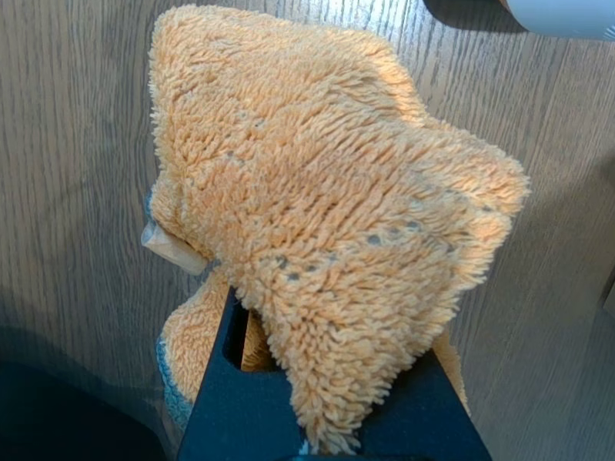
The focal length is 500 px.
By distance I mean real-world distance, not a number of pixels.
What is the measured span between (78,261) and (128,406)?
17.9cm

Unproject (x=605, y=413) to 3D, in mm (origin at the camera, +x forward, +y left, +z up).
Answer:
(568, -327, -202)

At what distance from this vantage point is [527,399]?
549mm

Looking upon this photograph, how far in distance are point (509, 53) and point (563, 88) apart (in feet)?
0.182

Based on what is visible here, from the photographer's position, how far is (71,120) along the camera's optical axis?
0.388 metres

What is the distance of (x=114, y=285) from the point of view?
1.479ft

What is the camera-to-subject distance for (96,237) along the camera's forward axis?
43.0 cm

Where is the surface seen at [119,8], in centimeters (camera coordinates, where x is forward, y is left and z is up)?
(35.7, 14.1, 16.6)

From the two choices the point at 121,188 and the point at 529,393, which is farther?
the point at 529,393

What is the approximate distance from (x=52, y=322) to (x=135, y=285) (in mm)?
98

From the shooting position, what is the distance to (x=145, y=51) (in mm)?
370

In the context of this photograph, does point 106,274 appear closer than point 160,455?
Yes

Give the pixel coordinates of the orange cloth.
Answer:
(311, 156)

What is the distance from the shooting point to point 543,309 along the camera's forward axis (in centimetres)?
49.9

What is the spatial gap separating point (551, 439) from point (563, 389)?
0.073 m

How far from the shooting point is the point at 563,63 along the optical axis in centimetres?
40.1

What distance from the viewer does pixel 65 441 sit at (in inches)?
15.96
